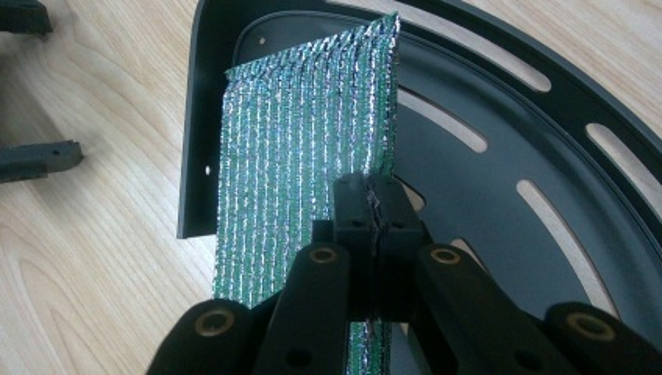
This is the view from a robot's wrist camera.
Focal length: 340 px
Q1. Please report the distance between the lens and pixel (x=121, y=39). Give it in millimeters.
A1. 209

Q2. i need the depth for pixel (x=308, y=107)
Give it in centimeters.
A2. 12.9

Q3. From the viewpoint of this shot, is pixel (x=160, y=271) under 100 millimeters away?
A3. No

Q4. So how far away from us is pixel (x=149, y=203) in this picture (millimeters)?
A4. 196

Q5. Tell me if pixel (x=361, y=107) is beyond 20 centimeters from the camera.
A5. No

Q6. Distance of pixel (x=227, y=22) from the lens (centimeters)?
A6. 17.0

